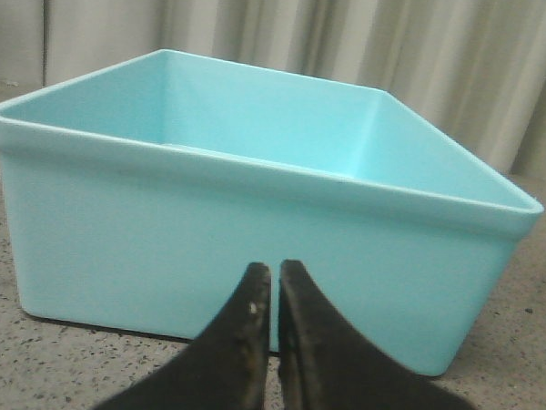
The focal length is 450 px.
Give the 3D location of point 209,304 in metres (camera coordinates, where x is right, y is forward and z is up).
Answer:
(-0.030, 0.217, -0.048)

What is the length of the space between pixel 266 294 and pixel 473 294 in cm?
15.1

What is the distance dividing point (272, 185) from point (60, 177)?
0.087 meters

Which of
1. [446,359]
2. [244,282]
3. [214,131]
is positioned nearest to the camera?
[244,282]

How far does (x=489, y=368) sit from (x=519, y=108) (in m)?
0.501

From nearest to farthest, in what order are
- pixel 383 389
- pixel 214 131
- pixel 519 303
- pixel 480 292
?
pixel 383 389
pixel 480 292
pixel 519 303
pixel 214 131

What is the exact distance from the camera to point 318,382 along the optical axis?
61 mm

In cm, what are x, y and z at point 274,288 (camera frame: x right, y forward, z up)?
(0.1, 19.2, -3.5)

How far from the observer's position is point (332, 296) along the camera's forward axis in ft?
0.696

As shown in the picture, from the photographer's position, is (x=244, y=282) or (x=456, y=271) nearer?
(x=244, y=282)

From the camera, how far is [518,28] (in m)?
0.616

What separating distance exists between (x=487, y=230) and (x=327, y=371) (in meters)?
0.154

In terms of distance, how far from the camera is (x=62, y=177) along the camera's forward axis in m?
0.186

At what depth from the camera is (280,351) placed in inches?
4.13

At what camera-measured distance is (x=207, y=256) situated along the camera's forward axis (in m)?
0.203

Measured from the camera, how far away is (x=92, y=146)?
0.179 metres

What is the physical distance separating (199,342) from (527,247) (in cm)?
43.6

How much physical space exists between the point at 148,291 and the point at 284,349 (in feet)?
0.434

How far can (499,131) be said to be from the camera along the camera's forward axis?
2.168 ft

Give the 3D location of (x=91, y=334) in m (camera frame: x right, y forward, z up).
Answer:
(-0.089, 0.225, -0.064)

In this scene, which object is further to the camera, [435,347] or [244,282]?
[435,347]

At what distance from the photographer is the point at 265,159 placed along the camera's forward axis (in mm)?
496

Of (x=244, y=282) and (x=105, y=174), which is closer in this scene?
(x=244, y=282)
